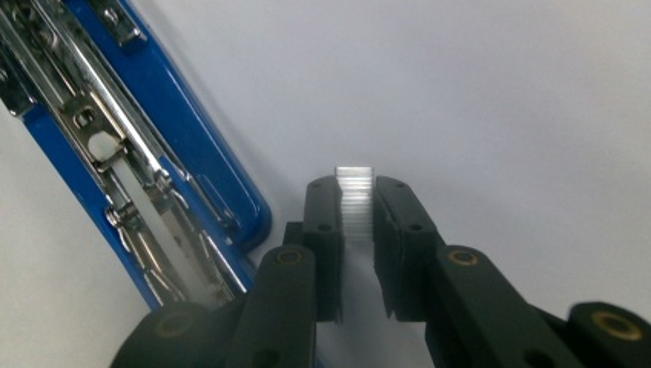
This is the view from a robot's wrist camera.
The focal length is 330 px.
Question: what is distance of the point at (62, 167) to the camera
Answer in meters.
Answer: About 0.118 m.

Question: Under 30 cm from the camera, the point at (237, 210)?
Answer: Yes.

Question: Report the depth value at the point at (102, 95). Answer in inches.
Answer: About 4.0 in.

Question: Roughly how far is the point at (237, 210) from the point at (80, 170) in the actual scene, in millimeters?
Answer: About 58 mm.

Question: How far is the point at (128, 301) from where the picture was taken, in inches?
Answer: About 4.6 in.

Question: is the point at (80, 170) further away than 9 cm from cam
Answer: Yes.

